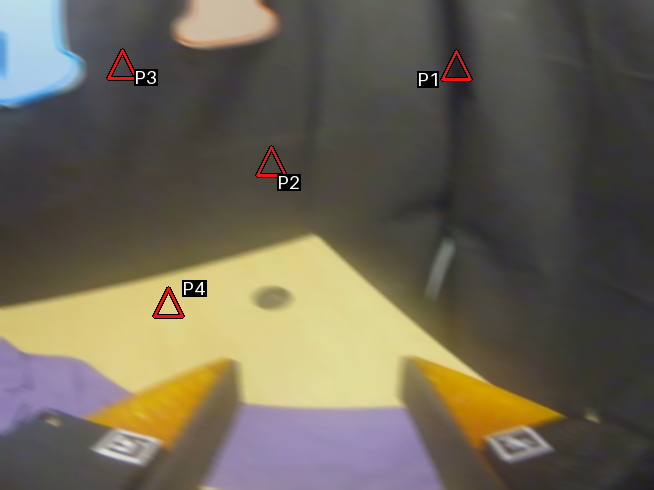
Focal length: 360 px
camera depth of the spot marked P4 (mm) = 492
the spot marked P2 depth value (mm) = 588
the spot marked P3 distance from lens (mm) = 384
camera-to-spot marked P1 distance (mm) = 509
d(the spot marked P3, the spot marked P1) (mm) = 545
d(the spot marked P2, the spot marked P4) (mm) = 316
